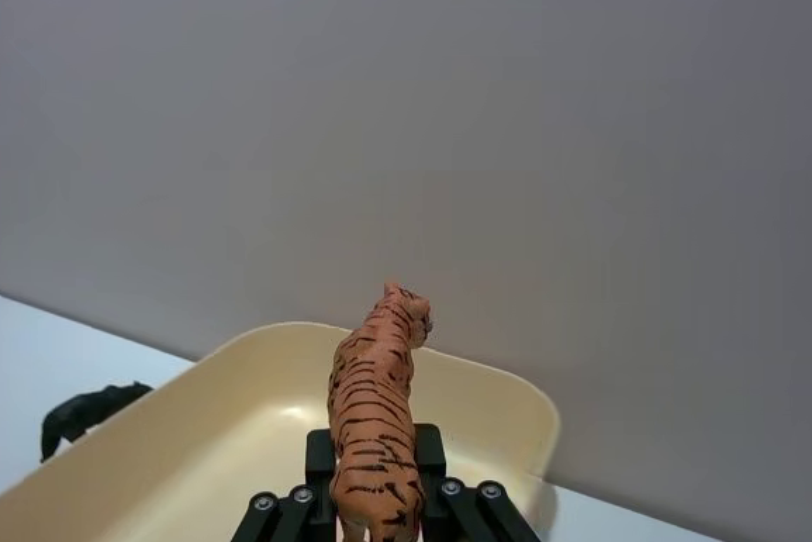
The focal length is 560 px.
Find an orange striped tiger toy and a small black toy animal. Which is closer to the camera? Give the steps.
Orange striped tiger toy: at (376, 407), depth ~ 16.1 cm
Small black toy animal: at (89, 410), depth ~ 42.4 cm
Depths: 16.1 < 42.4
Closer to the camera: orange striped tiger toy
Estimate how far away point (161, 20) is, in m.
0.38
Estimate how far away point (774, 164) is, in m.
0.25
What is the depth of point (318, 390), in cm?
46.1
